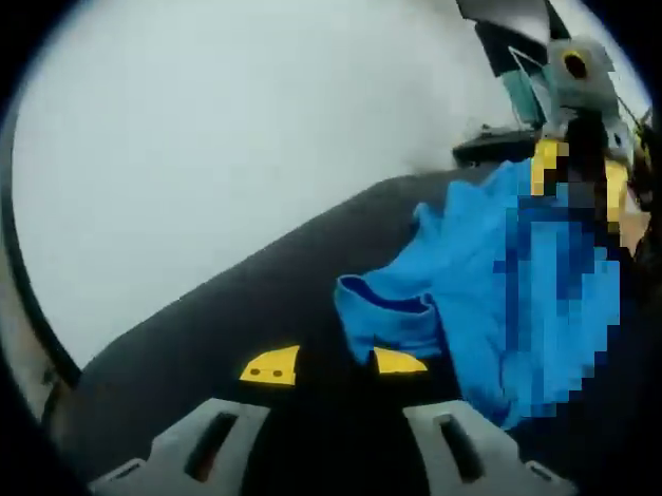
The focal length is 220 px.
the spot at pixel (x=176, y=250) depth value: 43.0 cm
the spot at pixel (x=320, y=96) depth value: 56.7 cm
the spot at pixel (x=333, y=74) depth value: 57.2 cm
